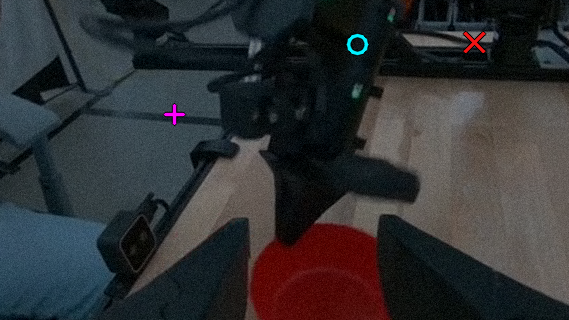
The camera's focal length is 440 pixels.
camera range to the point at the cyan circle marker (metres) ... 0.30
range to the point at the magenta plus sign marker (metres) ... 2.28
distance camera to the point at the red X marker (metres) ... 0.71
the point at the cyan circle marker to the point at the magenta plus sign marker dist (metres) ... 2.08
